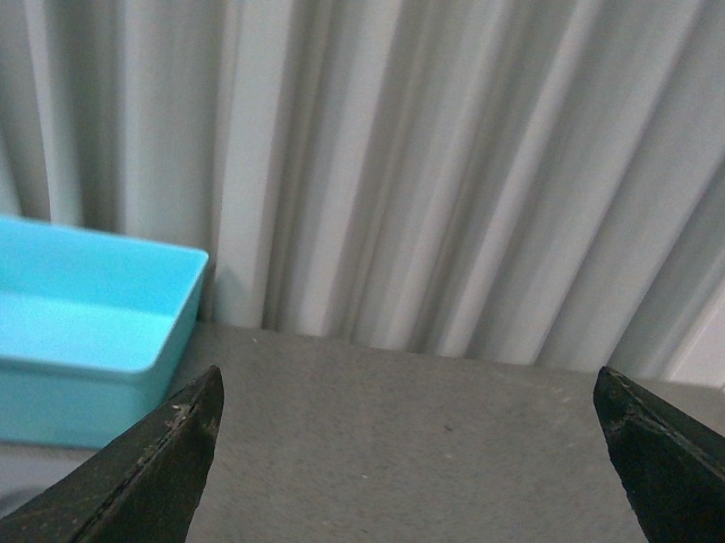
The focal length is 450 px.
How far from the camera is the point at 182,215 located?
0.566 metres

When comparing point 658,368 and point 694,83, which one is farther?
point 658,368

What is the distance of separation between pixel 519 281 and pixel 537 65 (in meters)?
0.291

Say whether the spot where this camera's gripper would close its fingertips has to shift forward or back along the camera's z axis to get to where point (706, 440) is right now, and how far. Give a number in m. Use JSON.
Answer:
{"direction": "back", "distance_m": 0.026}

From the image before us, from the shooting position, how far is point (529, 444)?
0.538 metres

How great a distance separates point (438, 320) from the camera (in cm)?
67.4

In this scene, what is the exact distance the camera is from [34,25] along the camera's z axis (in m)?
0.435

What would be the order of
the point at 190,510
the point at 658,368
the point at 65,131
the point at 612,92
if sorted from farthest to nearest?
the point at 658,368 > the point at 612,92 > the point at 65,131 > the point at 190,510

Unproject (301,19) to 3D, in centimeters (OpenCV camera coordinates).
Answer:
(-6.4, -27.0, 46.9)

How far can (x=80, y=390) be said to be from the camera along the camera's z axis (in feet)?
1.167

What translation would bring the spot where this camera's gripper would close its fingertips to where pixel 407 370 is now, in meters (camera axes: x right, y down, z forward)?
(0.052, 0.106, 0.517)

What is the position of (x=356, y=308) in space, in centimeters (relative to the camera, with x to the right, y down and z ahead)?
(-1.0, 4.6, 66.6)

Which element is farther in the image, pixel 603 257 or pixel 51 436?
pixel 603 257

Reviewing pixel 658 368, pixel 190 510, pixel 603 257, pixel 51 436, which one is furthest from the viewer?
pixel 658 368

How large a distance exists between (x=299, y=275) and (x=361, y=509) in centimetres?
32.1

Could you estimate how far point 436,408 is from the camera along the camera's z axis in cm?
55.6

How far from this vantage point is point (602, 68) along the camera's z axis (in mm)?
534

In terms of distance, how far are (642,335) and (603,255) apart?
0.632 feet

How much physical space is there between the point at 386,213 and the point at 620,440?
53.0 cm

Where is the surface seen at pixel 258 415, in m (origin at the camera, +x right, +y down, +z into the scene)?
(-0.110, 0.147, 0.476)

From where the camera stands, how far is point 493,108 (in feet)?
1.779

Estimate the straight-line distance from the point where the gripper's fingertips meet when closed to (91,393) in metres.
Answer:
0.349

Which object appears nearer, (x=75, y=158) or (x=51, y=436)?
(x=51, y=436)

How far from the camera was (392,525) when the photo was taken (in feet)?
1.302

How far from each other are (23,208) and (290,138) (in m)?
0.333

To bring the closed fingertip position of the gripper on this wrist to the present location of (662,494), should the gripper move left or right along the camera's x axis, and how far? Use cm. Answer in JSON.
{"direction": "right", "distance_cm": 4.5}

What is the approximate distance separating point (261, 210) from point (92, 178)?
0.211 m
